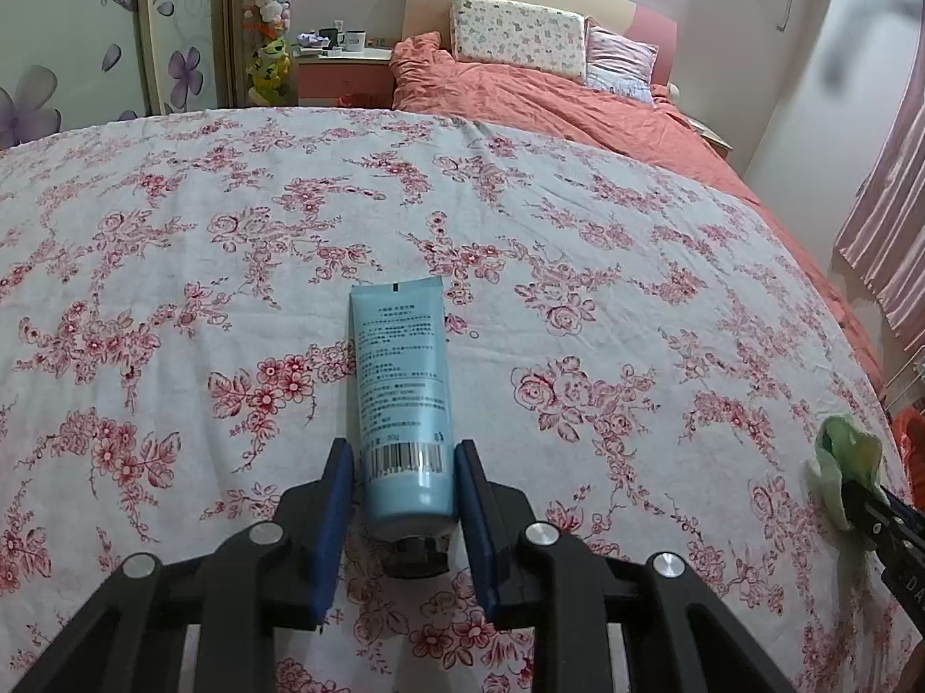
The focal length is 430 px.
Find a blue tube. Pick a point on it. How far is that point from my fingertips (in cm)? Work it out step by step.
Where the fingertips would meet: pixel (403, 465), depth ≈ 13.1 cm
Blue tube: pixel (404, 401), depth ≈ 12.3 cm
Forward = object depth − fingertip depth = 12.3 − 13.1 = -0.8 cm
Right of the fingertips ≈ 0.0 cm
Down from the fingertips ≈ -2.1 cm
Total distance = √(forward² + right² + down²) = √((-0.8)² + 0.0² + (-2.1)²) = 2.2 cm
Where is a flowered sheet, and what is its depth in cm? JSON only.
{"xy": [130, 291], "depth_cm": 16.6}
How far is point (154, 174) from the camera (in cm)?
23.3
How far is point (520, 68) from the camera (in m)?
1.532
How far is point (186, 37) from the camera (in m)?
1.196
